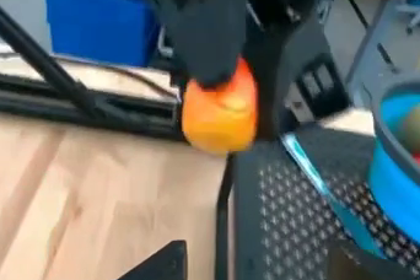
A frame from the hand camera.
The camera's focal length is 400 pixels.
**Question:** The round blue plastic bowl seen at <413, 227> is on the left or the right of the end effector?
A. left
B. right
**Answer:** B.

**Question:** How far away along the pointing direction is the round blue plastic bowl seen at <413, 227> from the gripper fingertips?
A. 18.6 centimeters
B. 26.2 centimeters
**Answer:** A.

